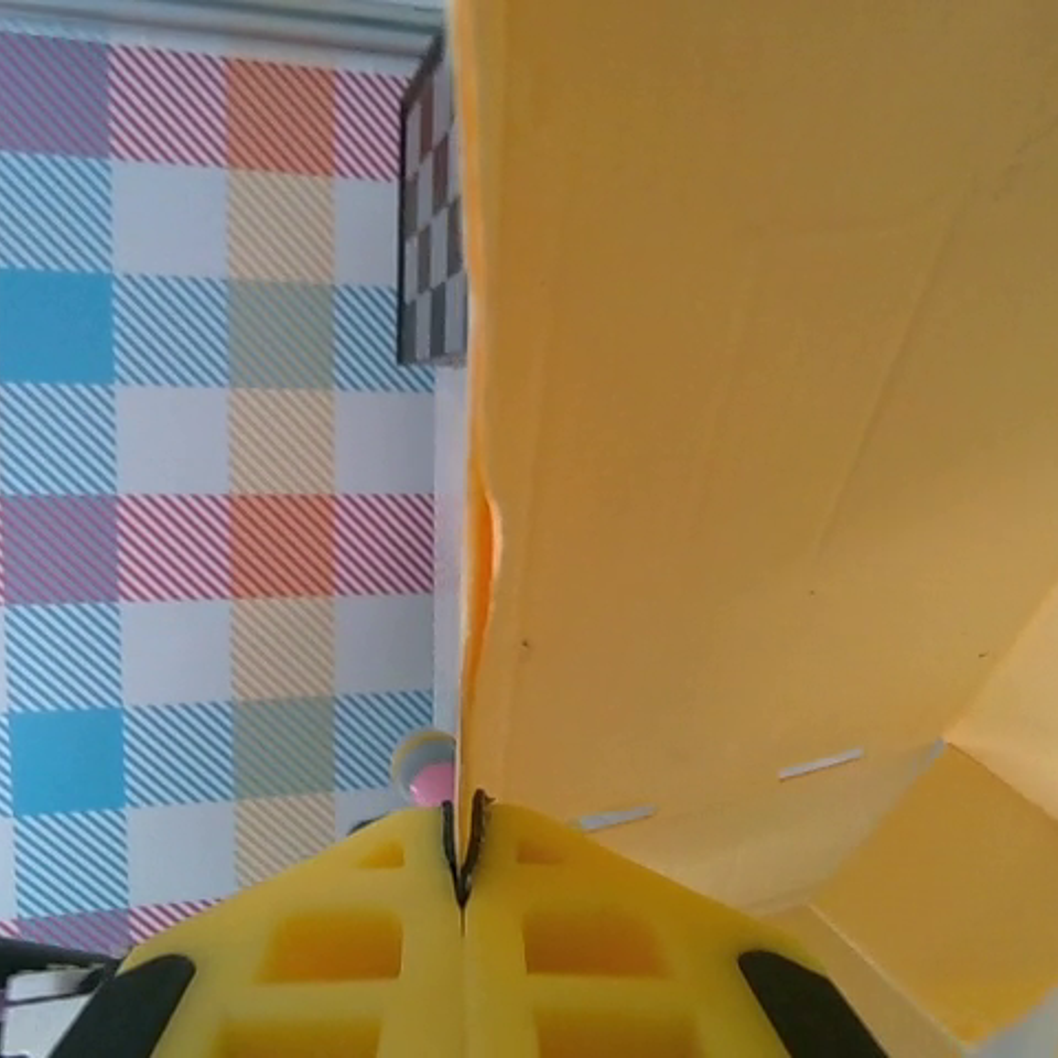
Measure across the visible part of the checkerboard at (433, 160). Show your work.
Real span: about 18.1 cm
Edge pixels: (433, 45), (433, 362)
Apparent span = 362 - 45 = 317 px
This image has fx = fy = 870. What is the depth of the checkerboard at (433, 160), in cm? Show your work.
Depth = focal length * real span / apparent span = 870 * 18.1 / 317 = 49.7 cm
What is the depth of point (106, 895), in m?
0.720
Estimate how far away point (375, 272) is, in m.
0.723
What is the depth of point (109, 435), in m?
0.687
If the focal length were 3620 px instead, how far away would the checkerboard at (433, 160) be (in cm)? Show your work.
Depth = focal length * real span / apparent span = 3620 * 18.1 / 317 = 206.7 cm
